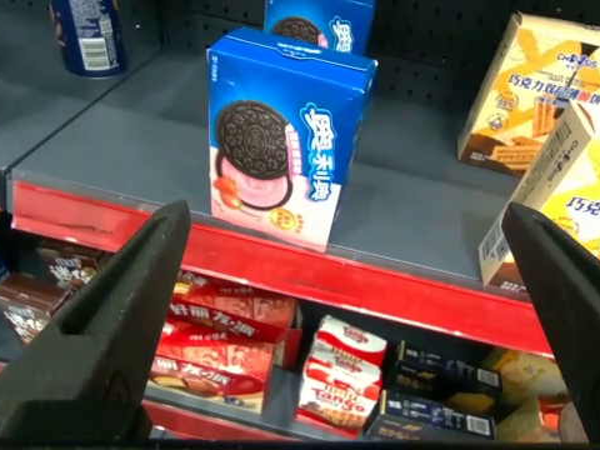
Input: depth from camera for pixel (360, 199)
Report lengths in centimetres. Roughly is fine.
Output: 38 cm
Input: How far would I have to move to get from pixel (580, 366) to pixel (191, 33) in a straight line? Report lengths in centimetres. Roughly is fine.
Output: 59 cm
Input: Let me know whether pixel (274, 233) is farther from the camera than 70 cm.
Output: No
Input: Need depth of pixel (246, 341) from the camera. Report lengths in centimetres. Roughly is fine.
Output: 63 cm
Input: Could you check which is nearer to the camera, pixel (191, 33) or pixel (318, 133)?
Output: Pixel (318, 133)
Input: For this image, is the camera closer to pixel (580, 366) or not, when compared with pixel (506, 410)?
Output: Yes
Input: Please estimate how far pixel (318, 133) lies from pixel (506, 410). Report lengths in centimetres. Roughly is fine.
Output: 62 cm
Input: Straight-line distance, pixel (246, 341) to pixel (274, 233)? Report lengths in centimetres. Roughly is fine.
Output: 36 cm
